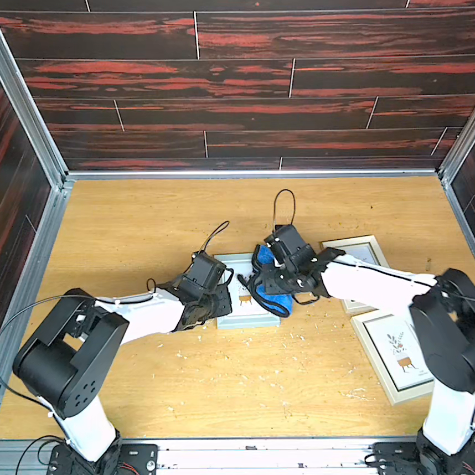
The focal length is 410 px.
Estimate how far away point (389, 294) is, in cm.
56.0
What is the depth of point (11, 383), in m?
0.858
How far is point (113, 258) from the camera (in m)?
1.047
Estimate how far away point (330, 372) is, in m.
0.865
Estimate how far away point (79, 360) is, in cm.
47.1
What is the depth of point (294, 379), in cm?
85.4
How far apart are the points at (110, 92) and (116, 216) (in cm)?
33.6
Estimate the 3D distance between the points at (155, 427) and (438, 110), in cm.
103.0
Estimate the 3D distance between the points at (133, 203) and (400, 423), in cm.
85.1
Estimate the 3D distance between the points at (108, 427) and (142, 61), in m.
0.770
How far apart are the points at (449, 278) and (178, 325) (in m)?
0.420
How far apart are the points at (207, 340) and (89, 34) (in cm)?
73.8
